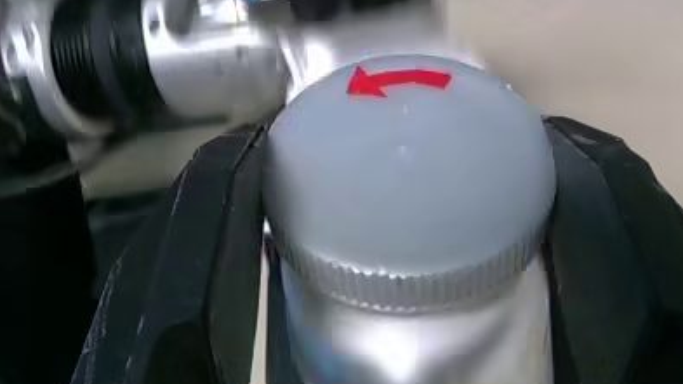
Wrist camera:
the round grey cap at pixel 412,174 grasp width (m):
0.051
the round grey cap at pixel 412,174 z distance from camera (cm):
11.9
